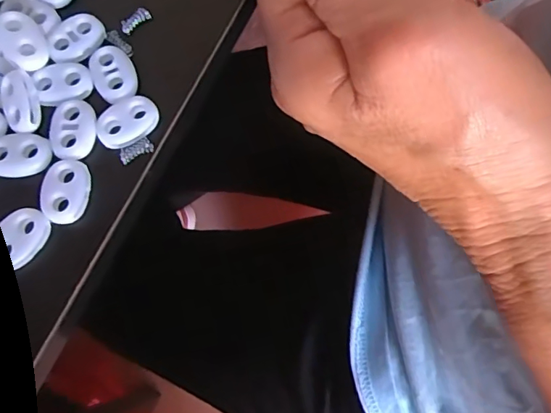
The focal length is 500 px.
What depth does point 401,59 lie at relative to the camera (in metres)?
0.113

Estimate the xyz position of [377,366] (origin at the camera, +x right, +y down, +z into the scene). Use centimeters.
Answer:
(5.4, 8.5, 26.9)

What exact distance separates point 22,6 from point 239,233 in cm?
26.8

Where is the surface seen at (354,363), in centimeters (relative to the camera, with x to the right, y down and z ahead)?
(4.3, 8.6, 27.6)

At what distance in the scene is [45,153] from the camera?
17.8cm

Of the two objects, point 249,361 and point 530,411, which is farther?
point 249,361

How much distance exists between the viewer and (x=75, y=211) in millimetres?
174

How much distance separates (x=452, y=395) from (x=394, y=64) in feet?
0.612

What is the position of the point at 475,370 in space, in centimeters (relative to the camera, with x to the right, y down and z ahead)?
(8.6, 7.1, 21.8)

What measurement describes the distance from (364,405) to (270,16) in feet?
0.695

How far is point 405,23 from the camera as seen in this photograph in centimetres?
11.1

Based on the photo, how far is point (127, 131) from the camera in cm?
17.9

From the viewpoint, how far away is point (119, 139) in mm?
179

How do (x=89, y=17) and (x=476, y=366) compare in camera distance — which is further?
(x=476, y=366)

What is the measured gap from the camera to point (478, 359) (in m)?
0.218

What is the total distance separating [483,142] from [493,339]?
0.134 m

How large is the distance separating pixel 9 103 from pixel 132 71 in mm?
44

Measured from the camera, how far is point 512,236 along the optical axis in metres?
0.131

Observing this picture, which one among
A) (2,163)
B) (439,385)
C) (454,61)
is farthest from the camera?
(439,385)

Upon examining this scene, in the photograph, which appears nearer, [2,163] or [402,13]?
[402,13]

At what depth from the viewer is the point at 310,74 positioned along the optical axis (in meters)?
0.132

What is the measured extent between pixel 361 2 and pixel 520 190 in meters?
0.059

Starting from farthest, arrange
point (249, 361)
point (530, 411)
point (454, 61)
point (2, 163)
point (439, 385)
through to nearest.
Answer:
point (249, 361)
point (439, 385)
point (530, 411)
point (2, 163)
point (454, 61)
